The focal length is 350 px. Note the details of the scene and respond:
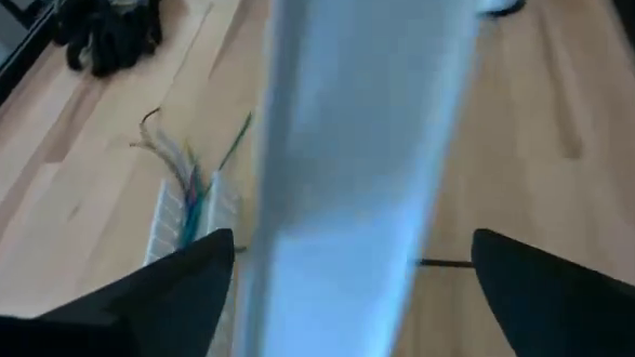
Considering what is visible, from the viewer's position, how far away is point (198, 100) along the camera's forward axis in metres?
0.415

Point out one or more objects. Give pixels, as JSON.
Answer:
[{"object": "cables", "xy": [192, 180]}]

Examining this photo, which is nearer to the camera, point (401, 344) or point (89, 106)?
point (401, 344)

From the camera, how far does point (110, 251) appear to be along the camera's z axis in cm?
32.6

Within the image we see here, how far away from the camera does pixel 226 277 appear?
0.322 feet

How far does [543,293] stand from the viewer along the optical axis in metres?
0.076

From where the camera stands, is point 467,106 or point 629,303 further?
point 467,106

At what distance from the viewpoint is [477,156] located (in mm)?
313

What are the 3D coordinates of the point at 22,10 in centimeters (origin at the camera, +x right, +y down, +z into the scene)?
(-170.7, -97.2, 204.8)

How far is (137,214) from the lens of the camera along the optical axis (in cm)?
34.3

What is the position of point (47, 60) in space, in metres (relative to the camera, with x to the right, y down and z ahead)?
(-0.396, -0.173, 0.516)

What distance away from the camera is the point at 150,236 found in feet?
1.027

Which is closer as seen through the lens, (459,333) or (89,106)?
(459,333)

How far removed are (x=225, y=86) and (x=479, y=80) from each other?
0.929 feet

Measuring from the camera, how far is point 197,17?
1.660 feet

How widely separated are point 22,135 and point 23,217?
0.131 metres

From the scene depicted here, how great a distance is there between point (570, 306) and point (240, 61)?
43.4cm

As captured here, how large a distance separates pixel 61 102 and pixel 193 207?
0.909ft
